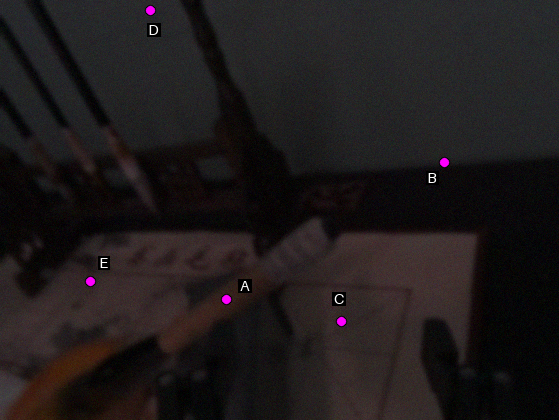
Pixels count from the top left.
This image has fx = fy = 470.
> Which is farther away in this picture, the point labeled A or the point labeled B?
point labeled B
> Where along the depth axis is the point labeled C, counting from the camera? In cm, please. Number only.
30.3
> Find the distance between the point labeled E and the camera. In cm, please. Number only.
44.0
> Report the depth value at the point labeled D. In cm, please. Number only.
41.5
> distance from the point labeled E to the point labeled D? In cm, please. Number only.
24.9
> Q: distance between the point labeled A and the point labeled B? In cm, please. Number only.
26.3
